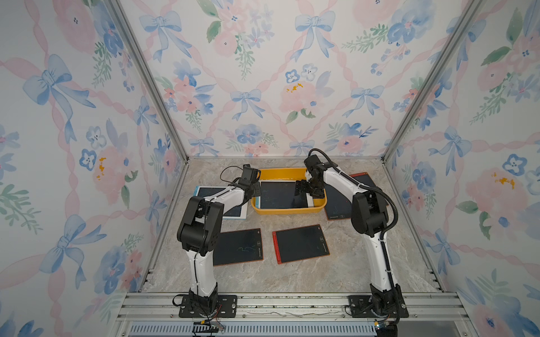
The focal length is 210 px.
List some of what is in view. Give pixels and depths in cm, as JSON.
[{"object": "aluminium mounting rail", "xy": [252, 307], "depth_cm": 76.8}]
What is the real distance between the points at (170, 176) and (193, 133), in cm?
26.1
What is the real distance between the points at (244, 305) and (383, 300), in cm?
47.1
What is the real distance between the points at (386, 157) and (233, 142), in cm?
89.7
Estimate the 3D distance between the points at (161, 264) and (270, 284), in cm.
45.1
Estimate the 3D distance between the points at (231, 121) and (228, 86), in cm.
18.5
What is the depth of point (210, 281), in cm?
64.3
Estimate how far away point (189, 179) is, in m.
1.131
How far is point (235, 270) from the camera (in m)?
0.841
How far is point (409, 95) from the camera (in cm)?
97.1
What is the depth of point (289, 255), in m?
0.872
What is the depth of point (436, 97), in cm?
89.0
